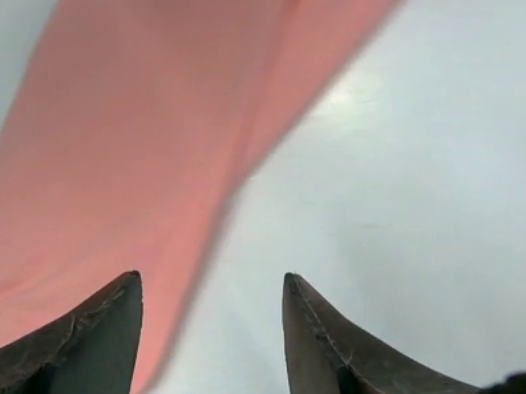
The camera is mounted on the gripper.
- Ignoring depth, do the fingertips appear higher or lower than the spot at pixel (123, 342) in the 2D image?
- Higher.
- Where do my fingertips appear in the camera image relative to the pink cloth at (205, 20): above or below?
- Below.
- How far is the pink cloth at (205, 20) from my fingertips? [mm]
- Approximately 211 mm.
